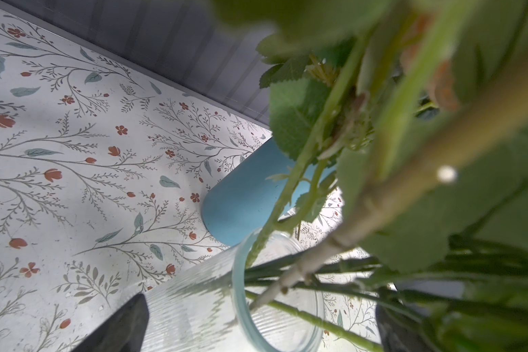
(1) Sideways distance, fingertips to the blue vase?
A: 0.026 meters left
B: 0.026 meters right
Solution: A
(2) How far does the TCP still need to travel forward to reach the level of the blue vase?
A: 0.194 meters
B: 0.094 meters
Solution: A
